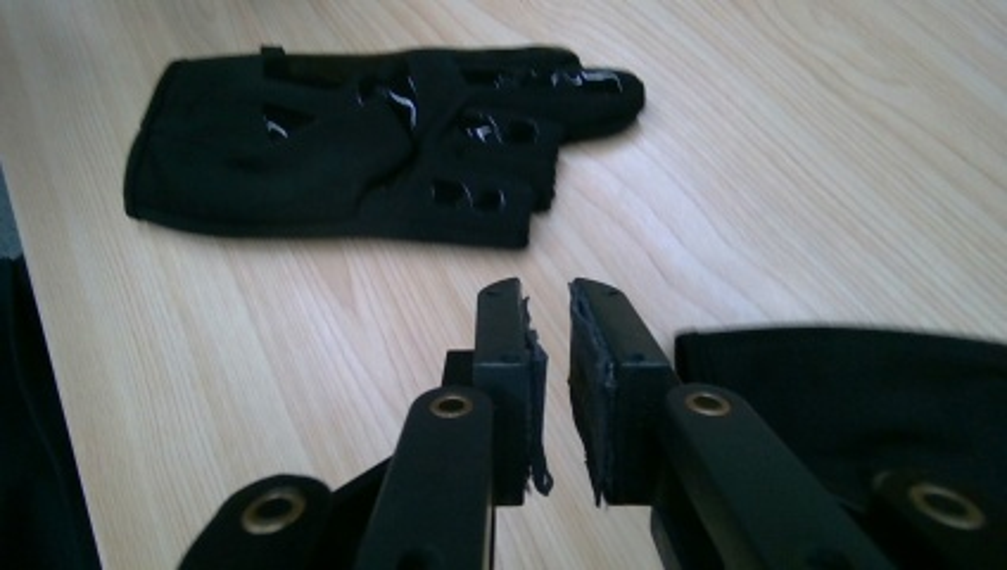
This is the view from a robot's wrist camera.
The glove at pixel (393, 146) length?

Roughly 18.3 cm.

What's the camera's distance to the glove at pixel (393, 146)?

About 21.2 cm from the camera.

